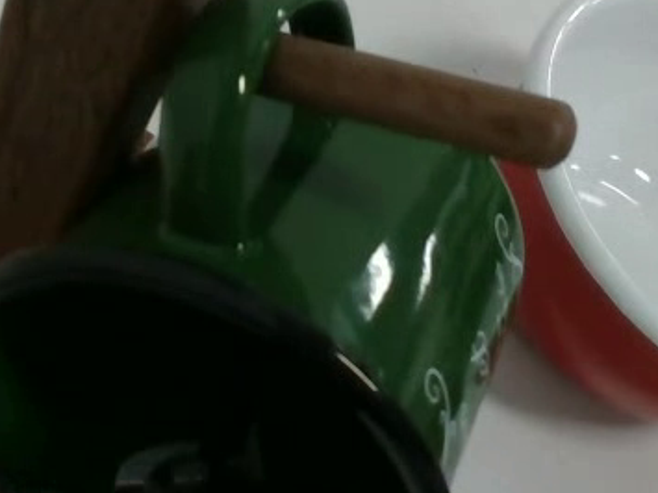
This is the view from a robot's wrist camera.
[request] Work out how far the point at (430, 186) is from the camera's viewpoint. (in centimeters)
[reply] ~19.5 cm.
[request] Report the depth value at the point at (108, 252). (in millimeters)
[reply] ~165 mm.
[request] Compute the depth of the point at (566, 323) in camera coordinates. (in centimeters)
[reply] ~31.9 cm.
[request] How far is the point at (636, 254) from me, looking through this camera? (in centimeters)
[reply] ~38.6 cm.
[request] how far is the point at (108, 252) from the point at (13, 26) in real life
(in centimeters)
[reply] ~4.0 cm.
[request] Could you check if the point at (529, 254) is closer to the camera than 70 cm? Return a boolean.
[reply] True
